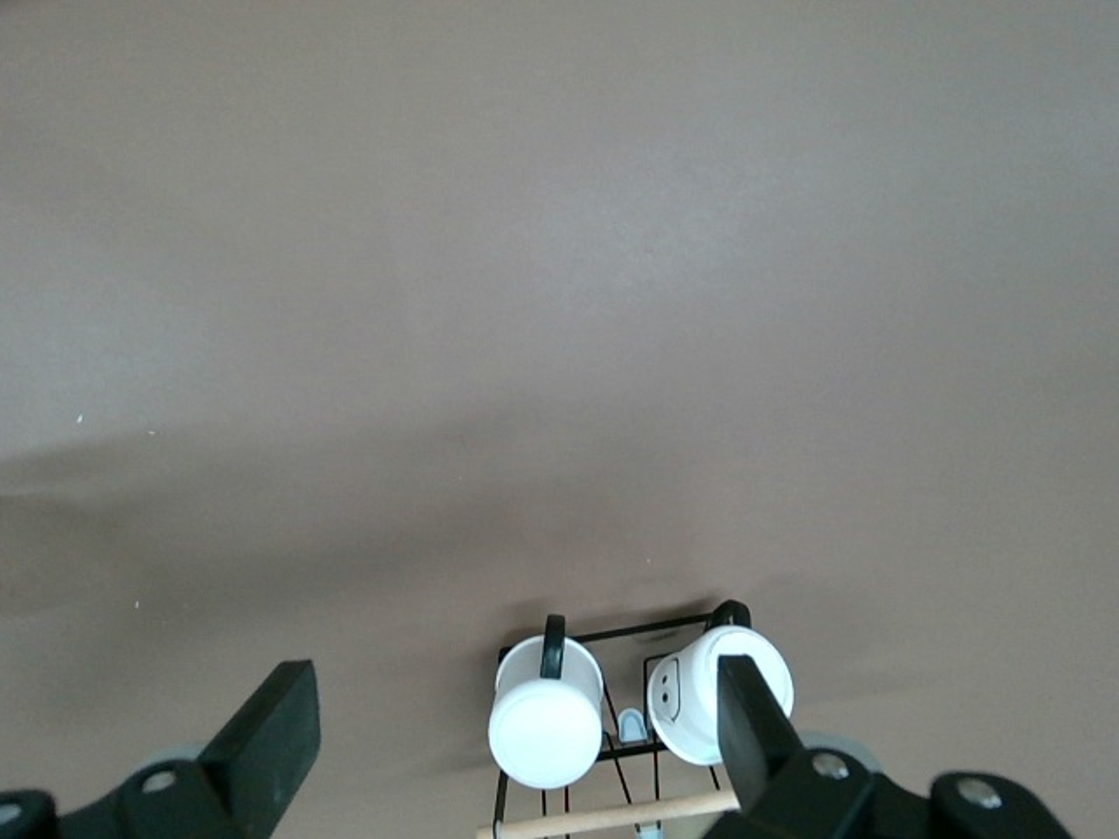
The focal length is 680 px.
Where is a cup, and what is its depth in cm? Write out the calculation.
Position in the image: (546, 717)
Edge pixels: (494, 700), (599, 704)
Size in the image = √((599 − 494)² + (704 − 700)²) = 105 px
Actual size ≈ 8.3 cm
Distance from the camera = focal length × actual size ÷ size in the image = 680 × 8.3 ÷ 105 = 53.8 cm
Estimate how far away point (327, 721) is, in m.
0.678
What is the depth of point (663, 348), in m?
0.608
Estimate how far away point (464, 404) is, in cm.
61.8
